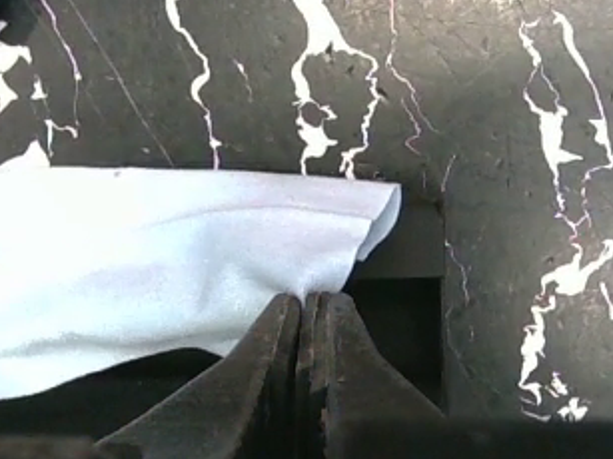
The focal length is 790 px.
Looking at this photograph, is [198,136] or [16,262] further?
[198,136]

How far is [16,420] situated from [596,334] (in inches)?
6.23

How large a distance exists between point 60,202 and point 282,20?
8.0 cm

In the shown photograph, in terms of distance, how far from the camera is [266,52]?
218 mm

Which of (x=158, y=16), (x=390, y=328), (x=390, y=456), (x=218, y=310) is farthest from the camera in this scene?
(x=158, y=16)

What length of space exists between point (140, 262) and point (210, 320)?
1.9 cm

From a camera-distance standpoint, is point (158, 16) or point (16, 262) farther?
point (158, 16)

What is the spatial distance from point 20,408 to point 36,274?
59 mm

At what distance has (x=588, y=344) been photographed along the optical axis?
0.218m

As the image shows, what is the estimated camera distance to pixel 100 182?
0.182m

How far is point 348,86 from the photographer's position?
8.51 inches

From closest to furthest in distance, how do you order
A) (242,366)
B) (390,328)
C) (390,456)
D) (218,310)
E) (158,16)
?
1. (390,456)
2. (242,366)
3. (218,310)
4. (390,328)
5. (158,16)

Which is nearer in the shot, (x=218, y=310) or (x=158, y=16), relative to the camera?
(x=218, y=310)

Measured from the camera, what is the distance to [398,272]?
0.623 feet

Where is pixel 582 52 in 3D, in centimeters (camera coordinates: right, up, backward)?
(7.3, 4.7, -20.3)

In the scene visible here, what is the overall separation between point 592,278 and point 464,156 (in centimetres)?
4.9

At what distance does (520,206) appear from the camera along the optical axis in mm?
214

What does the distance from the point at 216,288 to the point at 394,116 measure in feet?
0.272

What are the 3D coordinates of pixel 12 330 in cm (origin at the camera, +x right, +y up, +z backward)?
(-6.4, -2.2, -17.4)

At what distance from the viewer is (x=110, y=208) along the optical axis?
0.573 ft

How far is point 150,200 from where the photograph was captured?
17.4 cm

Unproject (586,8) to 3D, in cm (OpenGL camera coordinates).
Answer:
(7.3, 5.8, -20.1)

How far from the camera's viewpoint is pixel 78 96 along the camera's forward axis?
0.231 metres
